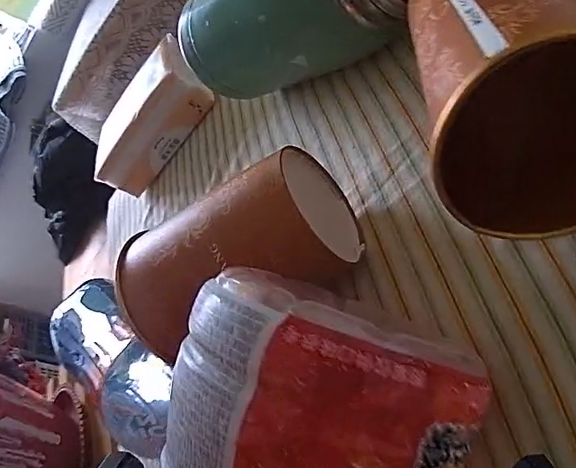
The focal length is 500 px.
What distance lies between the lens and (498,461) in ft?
0.427

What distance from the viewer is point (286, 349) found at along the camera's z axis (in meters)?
0.096

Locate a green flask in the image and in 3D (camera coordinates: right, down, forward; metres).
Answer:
(291, 14), at (0.000, -0.099, 0.206)

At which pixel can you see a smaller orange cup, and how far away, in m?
[234,246], 0.176 m

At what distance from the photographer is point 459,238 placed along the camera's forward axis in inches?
6.74

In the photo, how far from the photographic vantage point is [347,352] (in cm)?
9.6

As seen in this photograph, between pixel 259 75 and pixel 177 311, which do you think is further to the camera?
pixel 259 75

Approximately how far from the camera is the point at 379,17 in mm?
198

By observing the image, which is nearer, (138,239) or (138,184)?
(138,239)

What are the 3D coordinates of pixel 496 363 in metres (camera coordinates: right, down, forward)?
(0.067, 0.040, 0.144)

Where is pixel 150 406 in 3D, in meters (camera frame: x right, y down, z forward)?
(-0.060, 0.072, 0.197)

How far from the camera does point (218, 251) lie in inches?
7.03

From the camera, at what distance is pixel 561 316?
133mm

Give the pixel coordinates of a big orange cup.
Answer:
(532,102)

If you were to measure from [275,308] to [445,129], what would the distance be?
5.6 cm

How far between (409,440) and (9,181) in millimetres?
2223

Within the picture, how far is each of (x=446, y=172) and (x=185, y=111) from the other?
274 mm

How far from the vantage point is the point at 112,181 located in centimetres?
38.3

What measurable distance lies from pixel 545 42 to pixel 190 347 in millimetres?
107
